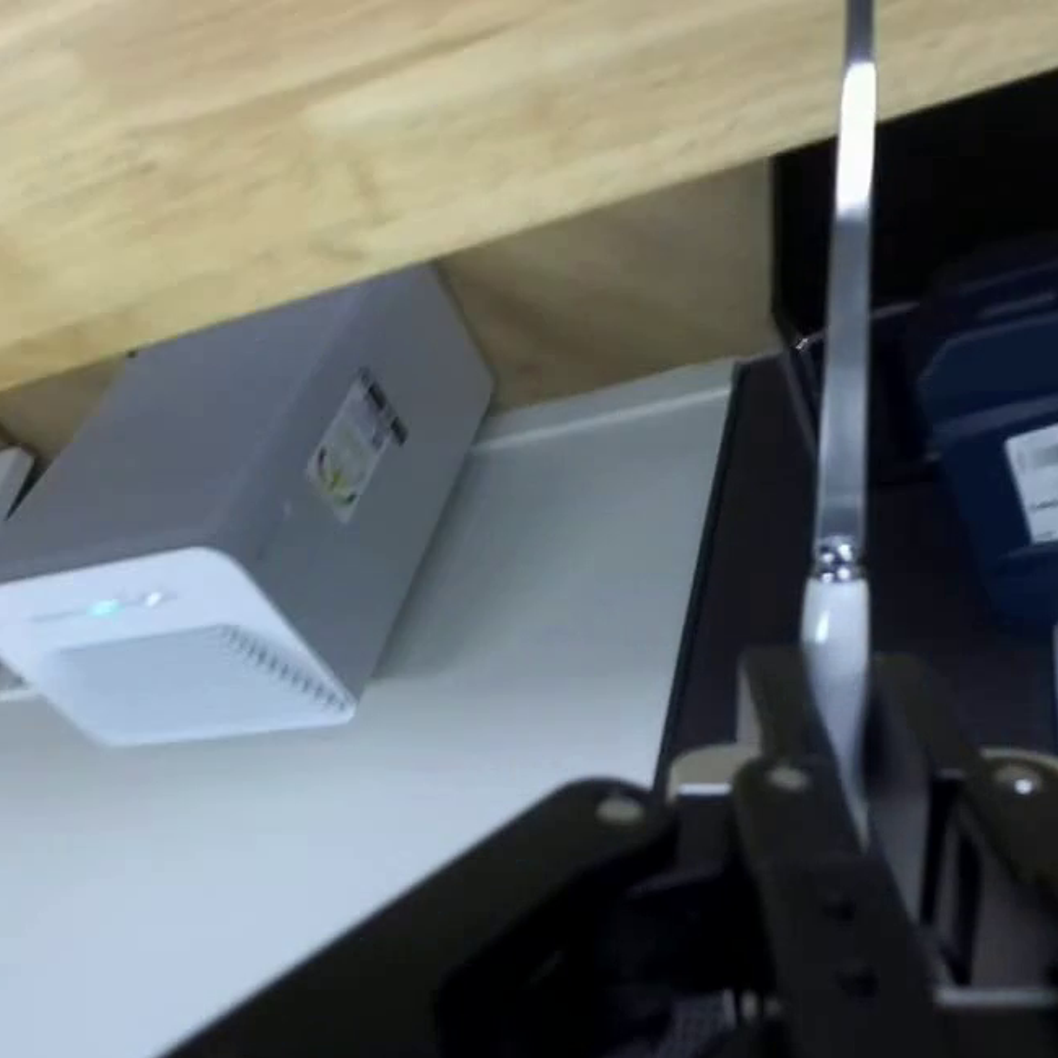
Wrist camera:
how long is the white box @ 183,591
23.8 in.
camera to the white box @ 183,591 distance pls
40.4 in.
